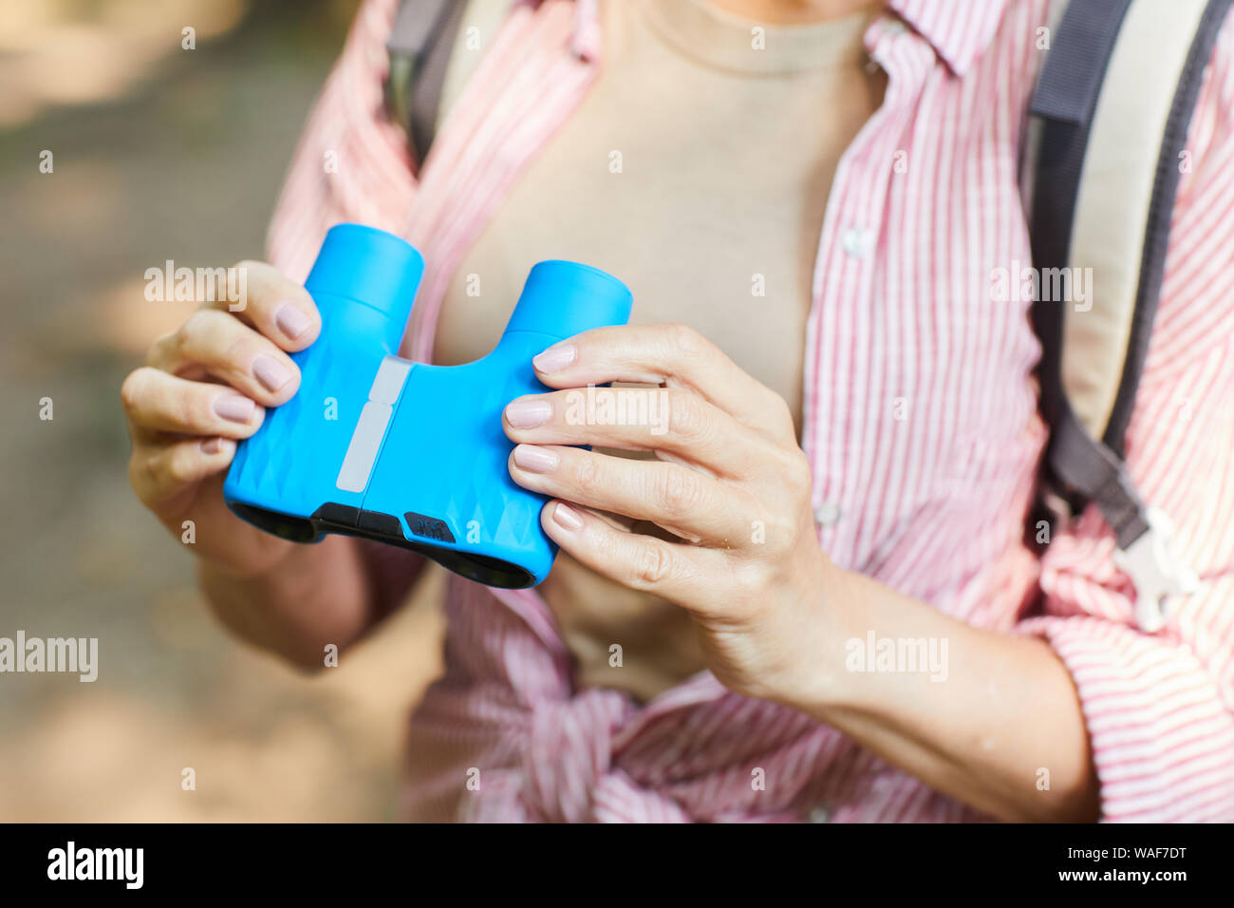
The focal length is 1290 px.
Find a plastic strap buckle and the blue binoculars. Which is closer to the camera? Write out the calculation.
Plastic strap buckle: pixel (1155, 571), depth ≈ 44.1 cm
Blue binoculars: pixel (412, 416), depth ≈ 39.8 cm
Compare the depths: 39.8 < 44.1
Closer to the camera: blue binoculars
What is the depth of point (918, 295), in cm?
45.0
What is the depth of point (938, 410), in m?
0.453
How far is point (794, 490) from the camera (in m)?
0.397
